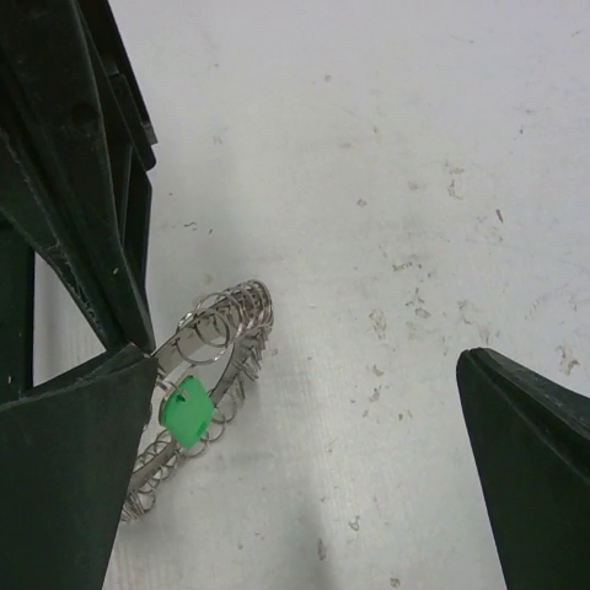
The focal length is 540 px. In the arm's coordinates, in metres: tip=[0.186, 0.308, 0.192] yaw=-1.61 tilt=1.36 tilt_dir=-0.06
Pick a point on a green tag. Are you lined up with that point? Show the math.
Green tag: at (186, 417)
Going straight down, the gripper lands at: (282, 476)
Offset right in the image ≈ -0.042 m
Offset up in the image ≈ 0.002 m
Image right, in the arm's axes = (cos(yaw), sin(yaw)) = (cos(-1.61), sin(-1.61)) = (-0.039, -0.999)
Image up, in the arm's axes = (-sin(yaw), cos(yaw)) = (0.999, -0.039)
Move = offset right · image right + offset up · image up = -0.042 · (-0.039, -0.999) + 0.002 · (0.999, -0.039) = (0.004, 0.042) m
Target = tip + move = (0.186, 0.308) + (0.004, 0.042) = (0.190, 0.350) m
Length of the move = √(0.004² + 0.042²) = 0.042 m
Lined up (within 0.02 m)? 0.042 ≥ 0.02, so no
